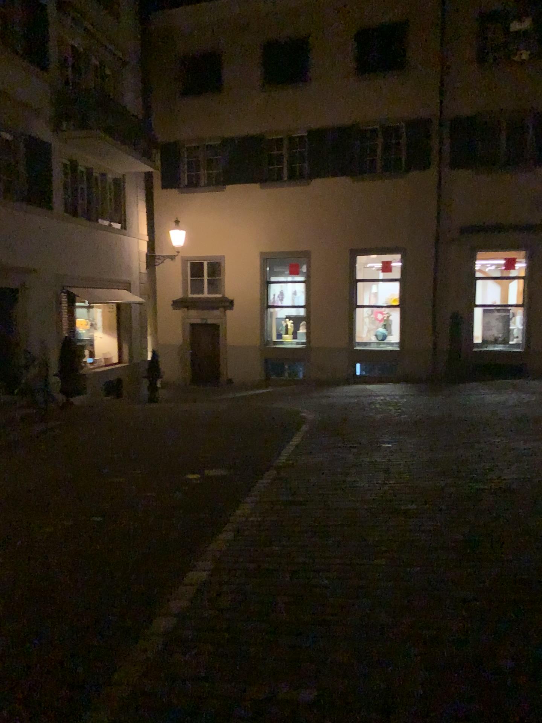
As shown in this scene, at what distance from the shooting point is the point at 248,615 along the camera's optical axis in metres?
3.30

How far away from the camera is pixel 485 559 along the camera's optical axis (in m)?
3.91

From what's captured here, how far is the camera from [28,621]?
10.6 ft

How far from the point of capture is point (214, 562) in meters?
4.08

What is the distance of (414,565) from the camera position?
3883 millimetres

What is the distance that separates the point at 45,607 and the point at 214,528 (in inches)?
62.9

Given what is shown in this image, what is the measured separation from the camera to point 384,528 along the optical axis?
460 centimetres

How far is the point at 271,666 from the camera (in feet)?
9.11

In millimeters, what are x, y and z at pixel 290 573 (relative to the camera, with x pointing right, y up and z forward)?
(134, -1407, 3844)

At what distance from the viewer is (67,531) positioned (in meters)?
4.59

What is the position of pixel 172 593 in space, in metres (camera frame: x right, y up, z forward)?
(-0.59, -1.44, 3.61)

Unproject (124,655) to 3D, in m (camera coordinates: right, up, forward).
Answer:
(-0.70, -1.44, 2.87)

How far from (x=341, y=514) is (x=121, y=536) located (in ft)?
5.82

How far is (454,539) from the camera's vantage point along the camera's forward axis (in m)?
4.26
